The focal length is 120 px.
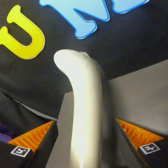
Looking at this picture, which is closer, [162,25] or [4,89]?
[162,25]

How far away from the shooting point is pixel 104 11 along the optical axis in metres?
0.342

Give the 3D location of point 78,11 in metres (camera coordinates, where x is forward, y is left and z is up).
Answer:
(0.362, 0.019, 0.312)

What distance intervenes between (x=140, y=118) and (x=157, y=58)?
454 mm

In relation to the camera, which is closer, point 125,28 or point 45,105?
point 125,28

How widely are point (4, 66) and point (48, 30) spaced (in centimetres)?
55.0

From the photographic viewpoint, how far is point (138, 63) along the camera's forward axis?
1.669ft

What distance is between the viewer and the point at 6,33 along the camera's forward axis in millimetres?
505

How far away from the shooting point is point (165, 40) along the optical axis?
0.370 m

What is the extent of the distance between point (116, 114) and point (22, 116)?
0.963m

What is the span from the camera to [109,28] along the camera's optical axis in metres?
0.400

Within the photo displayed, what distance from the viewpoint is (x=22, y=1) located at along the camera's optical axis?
1.113 ft

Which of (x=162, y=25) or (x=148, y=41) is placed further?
(x=148, y=41)

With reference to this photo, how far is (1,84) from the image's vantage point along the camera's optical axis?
82.6 centimetres

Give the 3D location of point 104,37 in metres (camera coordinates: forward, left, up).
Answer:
(0.441, -0.085, 0.215)

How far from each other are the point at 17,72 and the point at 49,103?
15.42 inches

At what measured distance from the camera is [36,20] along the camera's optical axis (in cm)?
42.3
